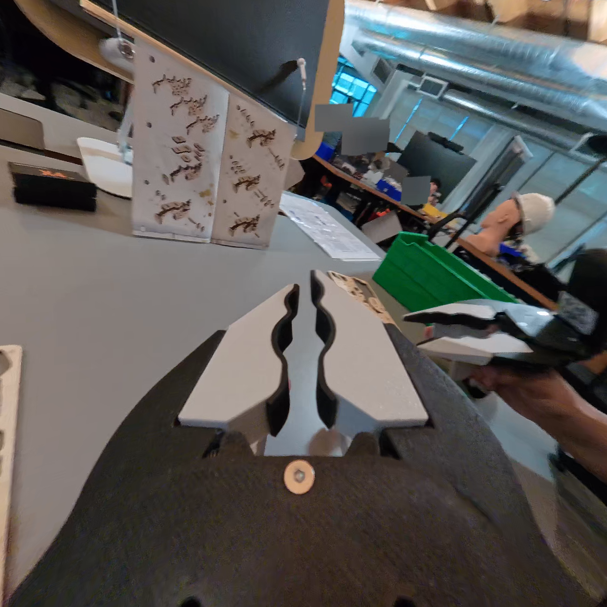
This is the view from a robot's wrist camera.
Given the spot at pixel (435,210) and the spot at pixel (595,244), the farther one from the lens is the spot at pixel (595,244).
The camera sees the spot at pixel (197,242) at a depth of 313 millimeters.
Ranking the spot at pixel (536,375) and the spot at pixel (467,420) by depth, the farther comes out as the spot at pixel (536,375).
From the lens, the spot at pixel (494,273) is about 1528 millimeters away.
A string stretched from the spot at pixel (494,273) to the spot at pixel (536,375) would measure 1572 millimeters.
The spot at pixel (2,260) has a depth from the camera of 179 millimeters.
